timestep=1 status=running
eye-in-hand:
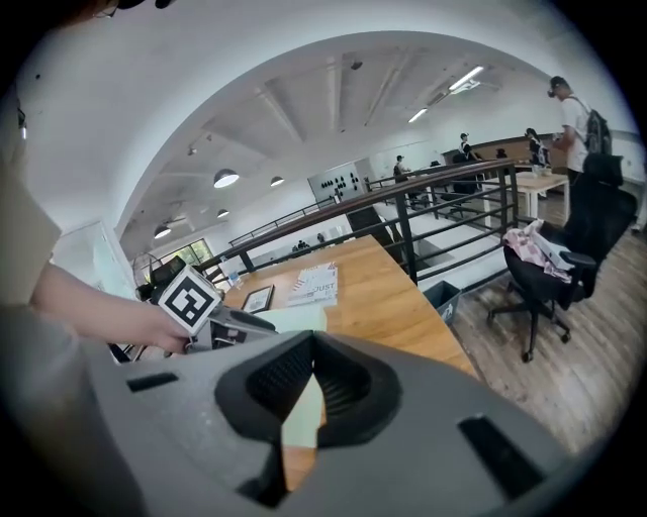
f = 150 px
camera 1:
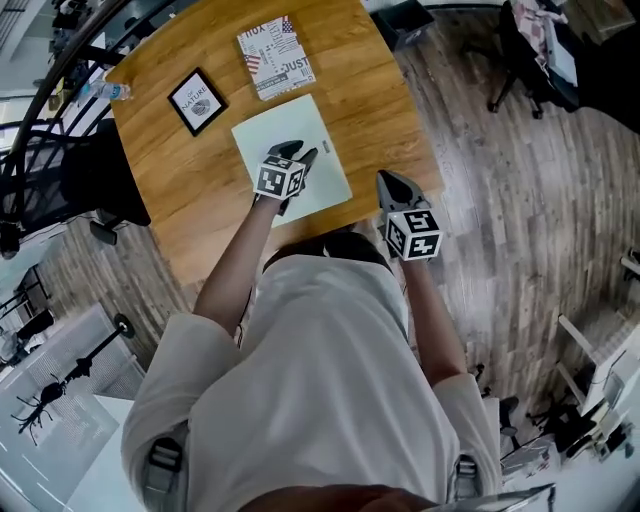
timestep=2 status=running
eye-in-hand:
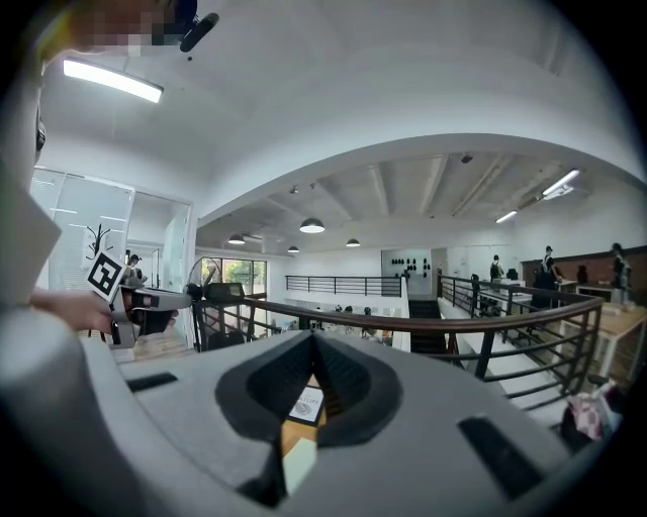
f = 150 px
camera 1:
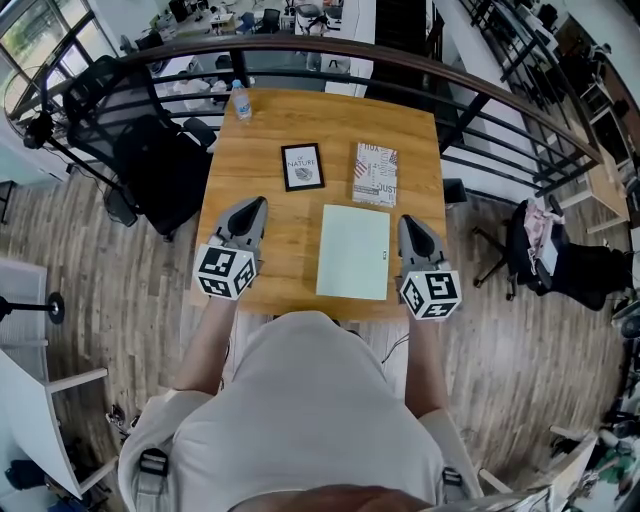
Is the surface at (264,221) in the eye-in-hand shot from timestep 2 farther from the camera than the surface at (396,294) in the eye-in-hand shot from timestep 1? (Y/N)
Y.

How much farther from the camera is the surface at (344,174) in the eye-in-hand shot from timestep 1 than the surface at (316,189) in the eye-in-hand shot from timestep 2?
87.9 inches.

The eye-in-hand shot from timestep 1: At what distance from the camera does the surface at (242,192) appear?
254.8 inches.

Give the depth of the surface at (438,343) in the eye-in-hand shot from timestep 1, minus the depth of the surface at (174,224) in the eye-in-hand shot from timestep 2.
-76.6 inches.

